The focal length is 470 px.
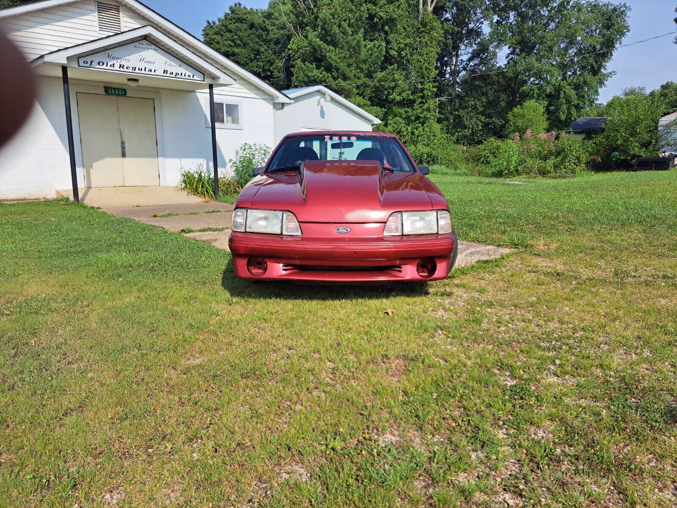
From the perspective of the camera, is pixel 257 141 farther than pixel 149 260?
Yes

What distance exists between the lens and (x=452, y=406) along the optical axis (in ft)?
8.09

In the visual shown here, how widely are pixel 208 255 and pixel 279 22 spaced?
41.1 metres

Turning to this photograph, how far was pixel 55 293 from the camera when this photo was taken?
4195mm

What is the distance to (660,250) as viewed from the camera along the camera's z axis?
18.4 feet

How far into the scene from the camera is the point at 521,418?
7.72 feet

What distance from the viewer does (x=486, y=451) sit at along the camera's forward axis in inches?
83.6

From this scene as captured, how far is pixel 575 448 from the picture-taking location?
214cm

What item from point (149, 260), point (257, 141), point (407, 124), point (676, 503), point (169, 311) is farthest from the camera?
point (407, 124)

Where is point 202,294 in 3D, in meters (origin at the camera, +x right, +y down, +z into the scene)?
(-1.20, 0.36, 4.18)

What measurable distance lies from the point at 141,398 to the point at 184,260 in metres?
3.10

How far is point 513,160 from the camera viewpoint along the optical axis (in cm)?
2267

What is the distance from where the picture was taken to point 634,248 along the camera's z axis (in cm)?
578

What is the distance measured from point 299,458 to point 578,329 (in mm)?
2346

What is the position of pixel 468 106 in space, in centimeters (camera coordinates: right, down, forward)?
(1293, -1469, 4741)

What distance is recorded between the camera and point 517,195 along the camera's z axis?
1241cm

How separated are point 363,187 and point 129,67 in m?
9.15

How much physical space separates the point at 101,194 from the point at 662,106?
25368mm

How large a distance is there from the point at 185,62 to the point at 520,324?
11214 millimetres

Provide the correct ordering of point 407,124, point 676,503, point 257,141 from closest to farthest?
1. point 676,503
2. point 257,141
3. point 407,124

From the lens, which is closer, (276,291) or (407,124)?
(276,291)

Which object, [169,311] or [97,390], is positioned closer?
[97,390]

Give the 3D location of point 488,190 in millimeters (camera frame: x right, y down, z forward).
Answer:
(4518, -1908, 14312)
